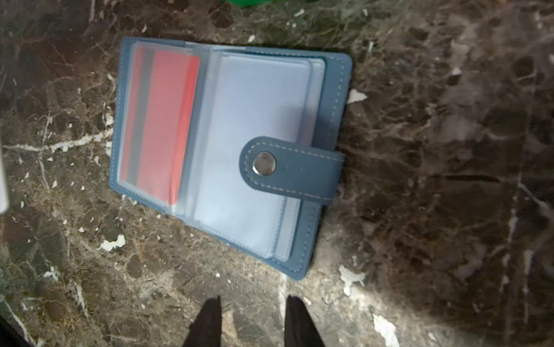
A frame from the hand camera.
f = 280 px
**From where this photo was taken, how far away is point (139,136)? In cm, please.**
~18.1cm

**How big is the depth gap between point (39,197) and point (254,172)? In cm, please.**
~14.1cm

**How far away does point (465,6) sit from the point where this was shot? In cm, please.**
~11.6cm

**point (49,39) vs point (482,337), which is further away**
point (49,39)

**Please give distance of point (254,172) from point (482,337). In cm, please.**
~10.9cm

